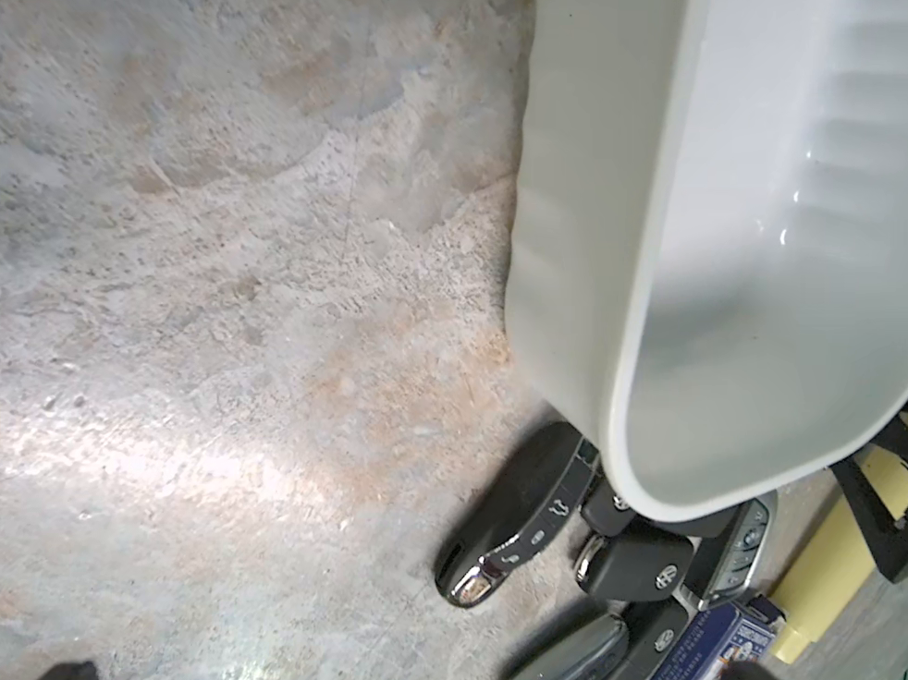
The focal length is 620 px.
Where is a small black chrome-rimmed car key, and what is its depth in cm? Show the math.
Position in the image: (537, 491)
Opposite edges: (484, 494), (549, 543)
Span in the image = sqrt((549 - 484)^2 + (543 - 494)^2) = 81 px
Physical span: about 2.9 cm
Depth = focal length * physical span / span in the image = 620 * 2.9 / 81 = 22.2 cm
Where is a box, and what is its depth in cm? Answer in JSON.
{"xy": [729, 634], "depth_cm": 34.7}
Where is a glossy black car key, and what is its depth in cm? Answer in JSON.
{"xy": [655, 618], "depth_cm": 30.7}
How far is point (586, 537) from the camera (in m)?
0.281
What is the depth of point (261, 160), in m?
0.154
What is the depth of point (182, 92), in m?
0.140
